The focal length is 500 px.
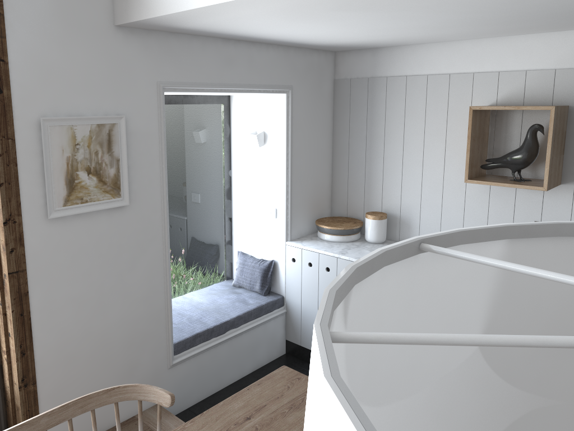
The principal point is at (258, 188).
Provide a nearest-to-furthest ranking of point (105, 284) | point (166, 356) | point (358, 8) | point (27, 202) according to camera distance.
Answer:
point (358, 8) → point (27, 202) → point (105, 284) → point (166, 356)

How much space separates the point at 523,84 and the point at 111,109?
2376mm

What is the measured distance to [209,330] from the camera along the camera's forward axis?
3221mm

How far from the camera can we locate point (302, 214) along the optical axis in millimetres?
3781

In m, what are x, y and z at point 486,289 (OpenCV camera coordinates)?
(0.17, 0.08, 0.38)

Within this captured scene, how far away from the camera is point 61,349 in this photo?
2475mm

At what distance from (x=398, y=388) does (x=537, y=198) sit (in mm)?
3055

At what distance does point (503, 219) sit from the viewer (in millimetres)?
3126

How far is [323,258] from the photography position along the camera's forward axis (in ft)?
11.3

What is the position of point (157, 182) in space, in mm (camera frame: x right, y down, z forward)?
(-568, -35, 2778)

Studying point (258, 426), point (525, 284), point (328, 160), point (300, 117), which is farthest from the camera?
point (328, 160)

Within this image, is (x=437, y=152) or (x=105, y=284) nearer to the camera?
(x=105, y=284)

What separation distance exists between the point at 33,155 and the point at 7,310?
2.40 feet

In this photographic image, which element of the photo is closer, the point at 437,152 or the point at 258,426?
the point at 258,426

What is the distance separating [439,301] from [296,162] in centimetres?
330

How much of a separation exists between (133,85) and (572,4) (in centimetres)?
203

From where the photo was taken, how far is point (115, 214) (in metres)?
2.61

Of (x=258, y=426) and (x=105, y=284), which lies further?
(x=105, y=284)

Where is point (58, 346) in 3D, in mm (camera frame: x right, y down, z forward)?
(-993, 782, 2460)

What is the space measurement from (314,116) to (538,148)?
1530 millimetres

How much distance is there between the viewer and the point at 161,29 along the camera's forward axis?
8.59 ft

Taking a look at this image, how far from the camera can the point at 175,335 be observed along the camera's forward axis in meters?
3.12

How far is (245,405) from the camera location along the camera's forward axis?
66.5 inches
